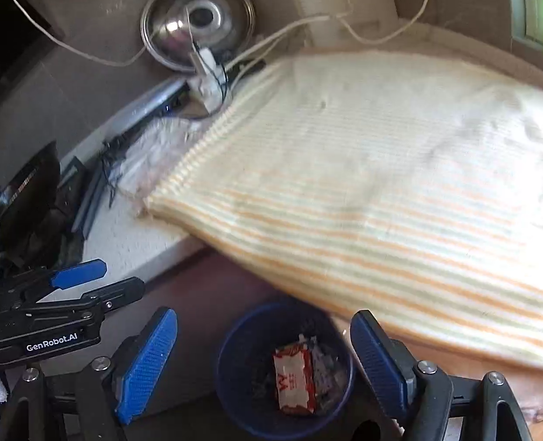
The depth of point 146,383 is 7 cm.
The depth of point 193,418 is 81 cm.
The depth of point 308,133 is 31 cm.
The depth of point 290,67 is 45 cm.
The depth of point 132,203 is 37 cm.
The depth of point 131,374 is 6 cm.
